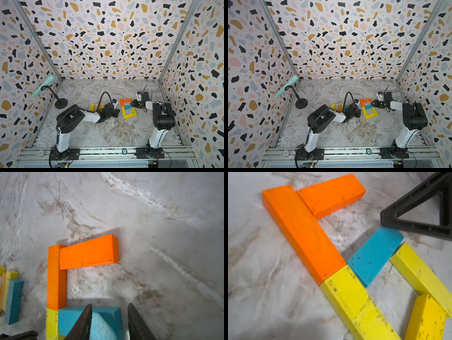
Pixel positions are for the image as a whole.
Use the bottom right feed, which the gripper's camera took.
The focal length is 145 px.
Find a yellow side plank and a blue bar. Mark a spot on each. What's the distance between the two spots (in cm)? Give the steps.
Yellow side plank: pixel (423, 277), depth ≈ 16.4 cm
Blue bar: pixel (374, 254), depth ≈ 14.6 cm
Offset across the image ≈ 6.6 cm
Depth offset = 16.4 - 14.6 = 1.8 cm
Distance = sqrt(offset across the image^2 + depth offset^2) = sqrt(6.6^2 + 1.8^2) = 6.8 cm
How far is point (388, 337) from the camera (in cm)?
11.8
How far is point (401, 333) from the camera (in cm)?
14.3
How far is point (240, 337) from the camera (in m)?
0.092
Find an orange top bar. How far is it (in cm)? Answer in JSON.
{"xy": [329, 194], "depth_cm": 15.3}
